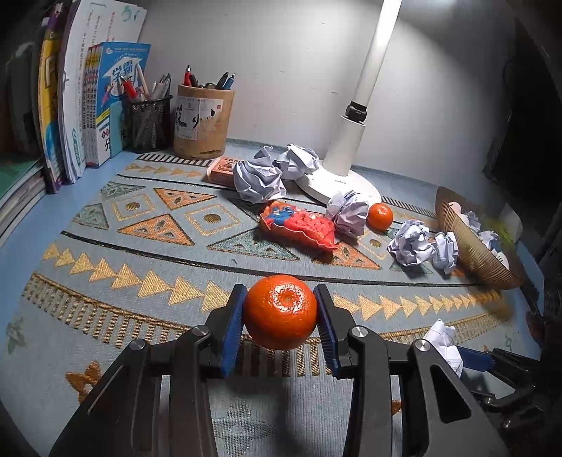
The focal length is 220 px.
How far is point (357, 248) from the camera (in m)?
0.240
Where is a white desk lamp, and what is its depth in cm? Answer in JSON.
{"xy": [334, 176], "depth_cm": 34.5}
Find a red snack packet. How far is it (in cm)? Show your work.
Pixel: (283, 219)
Opposite edges: (262, 212), (334, 236)
Apparent span = √((334 − 262)² + (236 − 212)²) = 76 px
True span ≈ 8.0 cm
Depth = focal length × true span / apparent span = 220 × 8.0 / 76 = 23.2 cm
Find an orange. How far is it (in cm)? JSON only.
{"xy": [280, 305], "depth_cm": 9.6}
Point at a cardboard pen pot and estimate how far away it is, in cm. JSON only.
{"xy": [202, 110], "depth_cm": 26.8}
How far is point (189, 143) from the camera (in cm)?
30.0
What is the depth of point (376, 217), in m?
0.268
